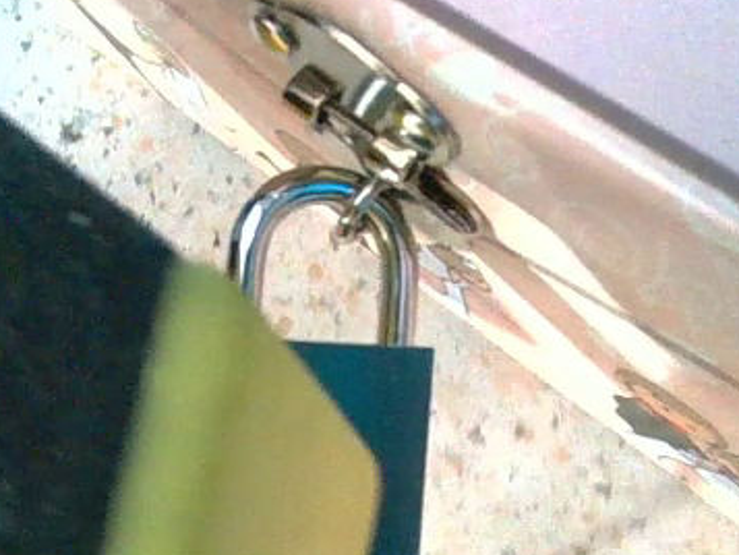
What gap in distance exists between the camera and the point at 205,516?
3.8 centimetres

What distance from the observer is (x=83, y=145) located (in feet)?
0.541

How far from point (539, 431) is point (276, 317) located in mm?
49

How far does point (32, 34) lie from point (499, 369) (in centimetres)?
12.5

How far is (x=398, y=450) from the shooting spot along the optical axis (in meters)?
0.084

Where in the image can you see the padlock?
[386, 456]

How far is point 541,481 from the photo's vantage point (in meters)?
0.129

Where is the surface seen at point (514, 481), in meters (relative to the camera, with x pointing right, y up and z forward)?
(0.023, -0.033, 0.130)

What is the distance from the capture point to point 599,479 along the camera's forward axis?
0.128 m

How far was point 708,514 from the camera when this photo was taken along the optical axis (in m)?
0.124

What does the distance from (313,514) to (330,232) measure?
0.099 metres

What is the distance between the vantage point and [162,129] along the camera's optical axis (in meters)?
0.163

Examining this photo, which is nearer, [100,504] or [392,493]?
[100,504]

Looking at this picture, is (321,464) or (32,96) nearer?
(321,464)

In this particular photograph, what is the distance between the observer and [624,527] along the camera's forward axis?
0.411ft

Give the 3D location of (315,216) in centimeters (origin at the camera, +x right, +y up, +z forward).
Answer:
(-1.0, 1.1, 15.1)

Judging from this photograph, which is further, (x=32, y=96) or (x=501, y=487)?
(x=32, y=96)

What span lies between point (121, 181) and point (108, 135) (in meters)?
0.011
